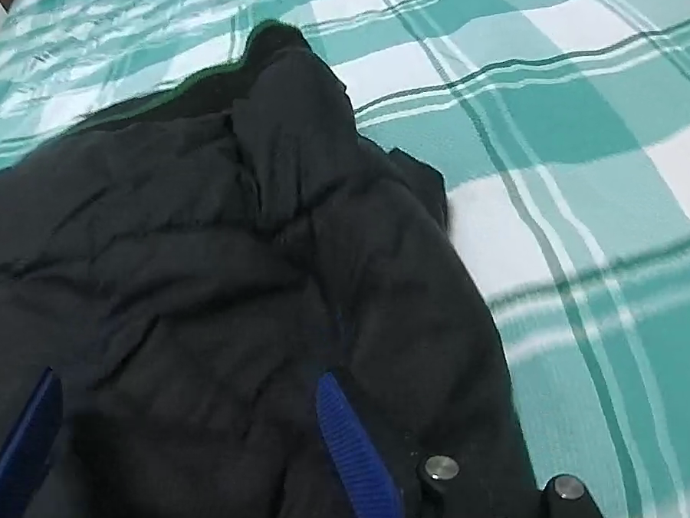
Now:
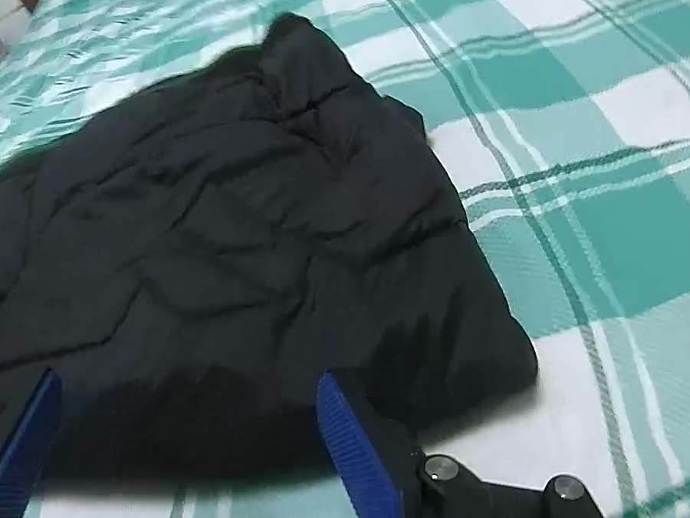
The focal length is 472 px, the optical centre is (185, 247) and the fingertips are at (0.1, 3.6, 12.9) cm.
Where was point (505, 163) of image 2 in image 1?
[550, 250]
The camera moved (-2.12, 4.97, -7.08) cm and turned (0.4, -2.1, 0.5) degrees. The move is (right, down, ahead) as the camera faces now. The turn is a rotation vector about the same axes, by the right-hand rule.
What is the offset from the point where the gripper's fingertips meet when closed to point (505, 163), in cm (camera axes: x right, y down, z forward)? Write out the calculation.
Same point in image 1: (550, 250)
Lens distortion: too large to triangulate
Depth by eye ≈ 22.3 cm
Right of the camera ≈ 18.4 cm
Down from the camera ≈ -4.8 cm
Offset = (right, down, depth) - fingertips = (18.4, -4.8, 22.3) - (0.1, 3.6, 12.9) = (18.3, -8.4, 9.4) cm
Is that point where the fingertips would close? no
